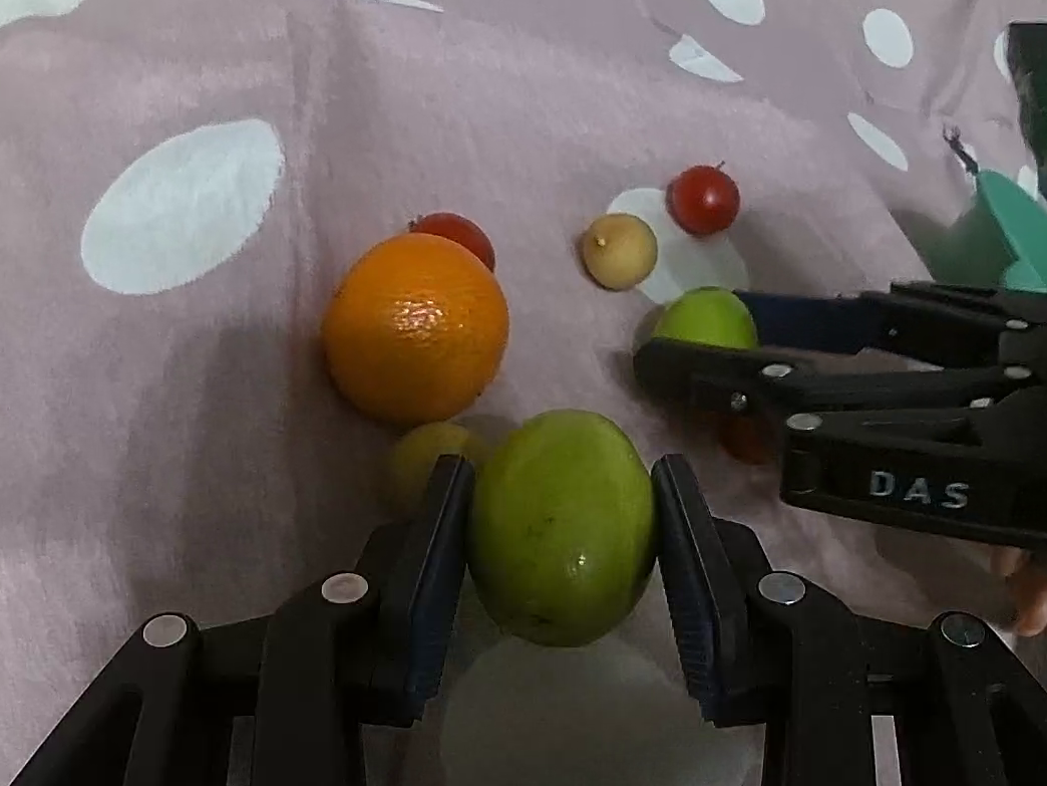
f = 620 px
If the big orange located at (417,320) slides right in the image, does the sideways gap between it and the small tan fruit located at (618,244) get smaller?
yes
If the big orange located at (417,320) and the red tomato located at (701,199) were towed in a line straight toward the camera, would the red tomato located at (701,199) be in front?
no
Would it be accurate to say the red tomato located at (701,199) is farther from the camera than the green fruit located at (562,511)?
yes
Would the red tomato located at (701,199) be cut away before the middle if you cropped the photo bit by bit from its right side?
yes
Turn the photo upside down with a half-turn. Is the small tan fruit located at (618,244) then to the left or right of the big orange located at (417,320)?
left
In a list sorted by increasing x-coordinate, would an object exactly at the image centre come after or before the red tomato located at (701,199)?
before
